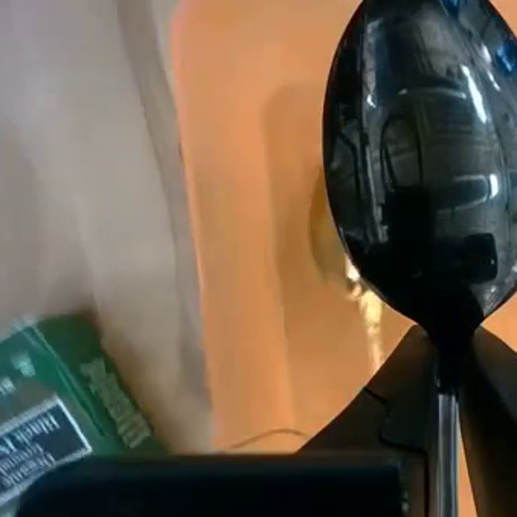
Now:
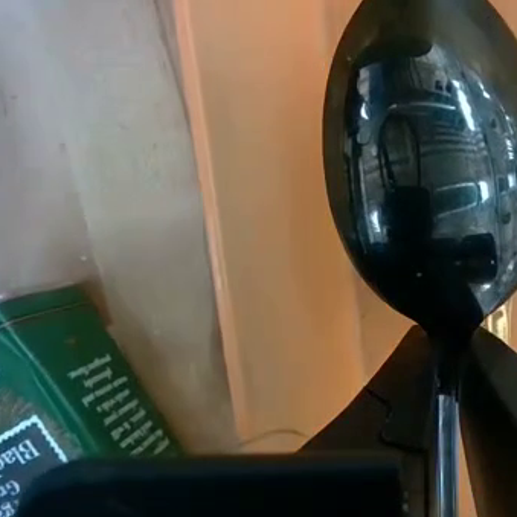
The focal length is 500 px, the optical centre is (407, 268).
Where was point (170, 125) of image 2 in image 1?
[154, 197]
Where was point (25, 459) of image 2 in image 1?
[49, 431]
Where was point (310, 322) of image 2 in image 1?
[252, 336]
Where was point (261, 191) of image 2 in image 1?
[219, 244]
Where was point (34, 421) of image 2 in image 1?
[57, 402]
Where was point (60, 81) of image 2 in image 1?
[74, 165]
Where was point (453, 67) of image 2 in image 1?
moved
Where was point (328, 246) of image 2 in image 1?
[266, 282]
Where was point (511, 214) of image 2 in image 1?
moved
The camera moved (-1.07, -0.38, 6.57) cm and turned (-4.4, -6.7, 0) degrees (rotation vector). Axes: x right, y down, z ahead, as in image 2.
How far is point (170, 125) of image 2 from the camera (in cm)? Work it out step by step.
Match in image 1: (154, 197)
Lens distortion: small
Corrected for the turn = (154, 197) rotated by (4.4, 6.7, 0) degrees = (221, 162)
Shift in x = 221 - 170 = 51 px
Pixels from centre = 221 - 407 = -186 px
Depth = (focal length * move right - pixels from centre * move ahead) / shift = (500 * (-1.07) - (-186) * 6.57) / 51 = (-535 - (-1222.02)) / 51 = 687.02 / 51 = 13.5 cm
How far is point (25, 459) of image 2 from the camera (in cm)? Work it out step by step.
Match in image 1: (49, 431)
Lens distortion: too large to triangulate
Depth ≈ 11.3 cm
